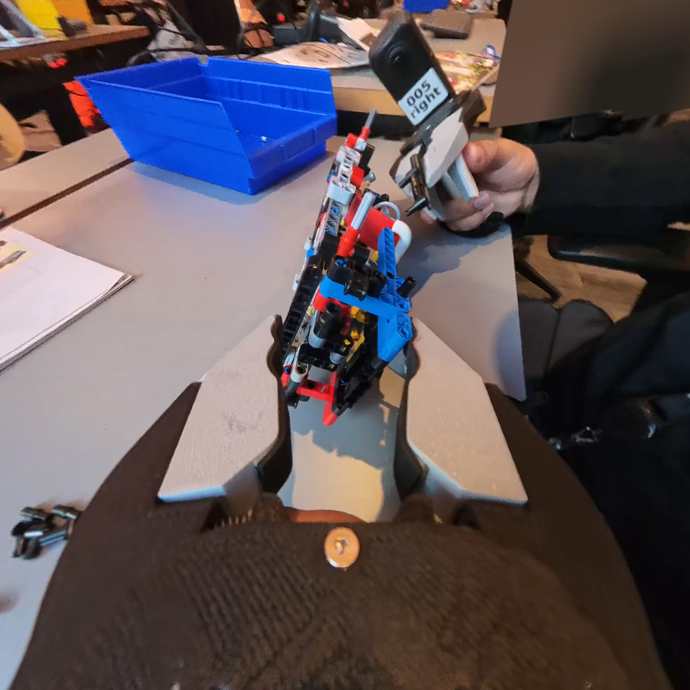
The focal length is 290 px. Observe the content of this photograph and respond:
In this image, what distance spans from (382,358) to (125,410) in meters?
0.19

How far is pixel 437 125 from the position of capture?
26.1 cm

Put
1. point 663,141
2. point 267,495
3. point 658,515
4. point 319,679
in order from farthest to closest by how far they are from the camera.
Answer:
point 663,141, point 658,515, point 267,495, point 319,679

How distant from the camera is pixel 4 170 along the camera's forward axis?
454 millimetres

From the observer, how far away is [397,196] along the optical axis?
391 millimetres

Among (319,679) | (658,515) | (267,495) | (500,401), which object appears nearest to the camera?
(319,679)

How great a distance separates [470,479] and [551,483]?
18 millimetres

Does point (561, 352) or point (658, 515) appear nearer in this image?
point (658, 515)

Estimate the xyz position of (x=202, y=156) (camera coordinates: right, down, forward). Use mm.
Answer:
(-191, -252, 386)

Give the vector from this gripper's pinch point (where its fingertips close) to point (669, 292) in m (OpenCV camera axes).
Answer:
(0.378, -0.046, 0.185)

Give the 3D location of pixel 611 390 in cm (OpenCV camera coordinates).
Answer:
(19.6, 3.3, 21.3)

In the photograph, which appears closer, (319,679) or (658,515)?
(319,679)

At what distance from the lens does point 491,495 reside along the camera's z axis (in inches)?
2.43

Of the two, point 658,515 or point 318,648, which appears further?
point 658,515

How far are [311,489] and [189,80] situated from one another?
69.4 cm

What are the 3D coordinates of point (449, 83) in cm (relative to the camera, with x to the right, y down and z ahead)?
(10.0, -25.2, 28.0)

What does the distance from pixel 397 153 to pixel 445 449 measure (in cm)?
55.1

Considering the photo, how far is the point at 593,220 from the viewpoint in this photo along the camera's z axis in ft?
1.05

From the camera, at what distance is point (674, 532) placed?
0.519 feet

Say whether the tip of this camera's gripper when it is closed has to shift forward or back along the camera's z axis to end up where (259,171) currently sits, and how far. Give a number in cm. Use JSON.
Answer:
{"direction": "forward", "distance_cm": 21.6}

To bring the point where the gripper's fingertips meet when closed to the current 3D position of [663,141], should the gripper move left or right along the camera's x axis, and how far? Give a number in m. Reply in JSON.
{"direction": "right", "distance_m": 0.313}

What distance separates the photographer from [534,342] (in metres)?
0.34

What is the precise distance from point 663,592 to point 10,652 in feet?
1.06

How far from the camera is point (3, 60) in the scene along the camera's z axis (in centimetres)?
111.7

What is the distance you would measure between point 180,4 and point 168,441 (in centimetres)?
100.0

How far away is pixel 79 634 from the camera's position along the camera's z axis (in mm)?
43

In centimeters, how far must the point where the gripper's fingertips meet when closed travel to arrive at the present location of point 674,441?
20.9
